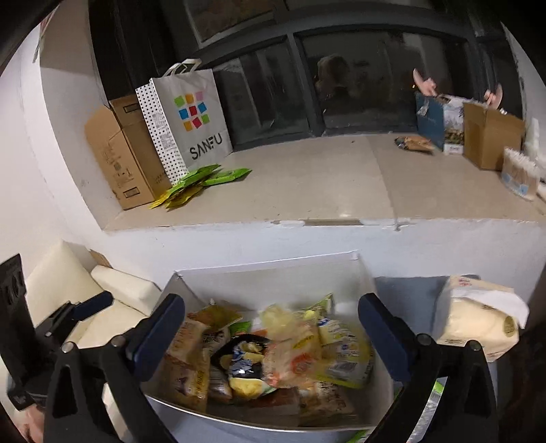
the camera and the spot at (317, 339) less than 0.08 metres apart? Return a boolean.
false

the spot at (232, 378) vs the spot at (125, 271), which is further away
the spot at (125, 271)

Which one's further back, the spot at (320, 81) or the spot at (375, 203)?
the spot at (320, 81)

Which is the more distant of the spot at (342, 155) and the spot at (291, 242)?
the spot at (342, 155)

